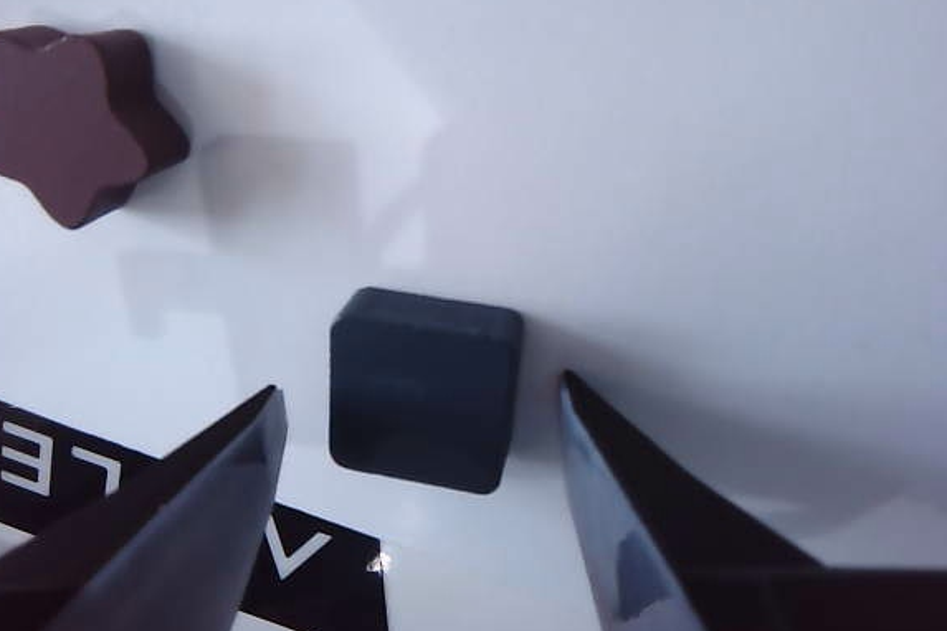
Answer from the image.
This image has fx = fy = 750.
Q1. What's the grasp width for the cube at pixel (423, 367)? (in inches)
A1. about 1.2 inches

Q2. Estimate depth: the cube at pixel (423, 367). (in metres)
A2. about 0.124 metres

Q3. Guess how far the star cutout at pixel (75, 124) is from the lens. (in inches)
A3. about 4.7 inches

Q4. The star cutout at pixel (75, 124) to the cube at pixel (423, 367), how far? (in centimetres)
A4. about 6.8 centimetres

